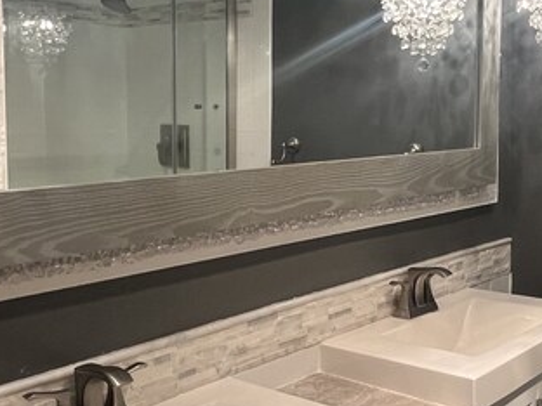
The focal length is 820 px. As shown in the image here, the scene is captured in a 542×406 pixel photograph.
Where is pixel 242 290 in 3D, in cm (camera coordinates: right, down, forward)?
(-6, 20, 185)

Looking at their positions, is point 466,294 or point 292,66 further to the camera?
point 466,294

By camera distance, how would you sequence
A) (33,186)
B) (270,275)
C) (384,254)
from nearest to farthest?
(33,186), (270,275), (384,254)

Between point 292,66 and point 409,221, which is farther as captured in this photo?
point 409,221

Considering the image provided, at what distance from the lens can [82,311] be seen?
153 centimetres

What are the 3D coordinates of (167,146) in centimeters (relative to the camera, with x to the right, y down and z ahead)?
(-20, -11, 163)

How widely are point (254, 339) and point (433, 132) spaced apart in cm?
95

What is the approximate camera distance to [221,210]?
5.71 feet

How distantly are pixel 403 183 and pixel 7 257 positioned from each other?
4.07 ft

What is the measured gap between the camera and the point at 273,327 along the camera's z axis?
1904 millimetres

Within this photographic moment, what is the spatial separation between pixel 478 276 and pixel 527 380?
0.78m

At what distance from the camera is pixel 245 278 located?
6.09ft

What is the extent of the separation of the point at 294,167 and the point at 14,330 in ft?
2.50

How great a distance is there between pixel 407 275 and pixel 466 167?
0.48m

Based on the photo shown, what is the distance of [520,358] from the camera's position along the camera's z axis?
189 cm

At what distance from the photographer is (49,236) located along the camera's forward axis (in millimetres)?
1421

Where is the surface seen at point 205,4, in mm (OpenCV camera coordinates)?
(-135, -415, 1708)

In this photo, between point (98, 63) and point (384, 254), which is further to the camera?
point (384, 254)

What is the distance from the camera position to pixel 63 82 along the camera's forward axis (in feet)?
4.75

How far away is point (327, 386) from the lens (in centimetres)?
192

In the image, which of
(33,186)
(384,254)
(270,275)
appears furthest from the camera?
(384,254)

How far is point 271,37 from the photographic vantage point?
1.89 meters

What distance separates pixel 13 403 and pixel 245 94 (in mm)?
800
